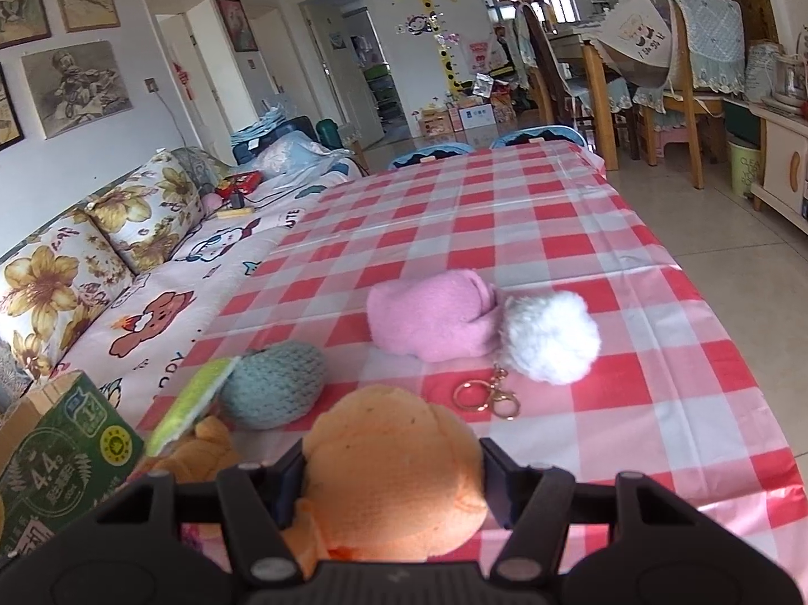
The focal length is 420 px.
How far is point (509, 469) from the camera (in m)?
0.10
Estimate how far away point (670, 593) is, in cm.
4.4
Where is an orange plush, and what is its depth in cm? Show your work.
Location: (392, 476)
Opposite edges: (304, 484), (482, 462)
Size in pixels = sqrt((482 - 304)**2 + (484 - 462)**2) = 179 px
Physical size ~ 5.3 cm
Distance = focal length * physical size / size in pixels = 420 * 5.3 / 179 = 12.4 cm
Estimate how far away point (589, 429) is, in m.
0.24
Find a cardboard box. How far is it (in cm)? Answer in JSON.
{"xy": [63, 451], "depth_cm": 27.3}
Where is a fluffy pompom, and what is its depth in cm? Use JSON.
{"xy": [551, 337], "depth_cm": 25.9}
